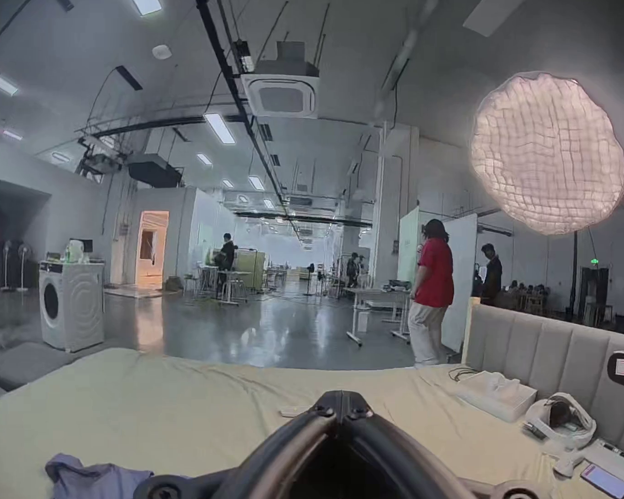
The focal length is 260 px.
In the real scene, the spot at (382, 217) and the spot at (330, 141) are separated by 3.1 m, point to point.
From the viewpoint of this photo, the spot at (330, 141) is 7.5 m away.
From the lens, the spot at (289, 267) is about 7.6 m away.
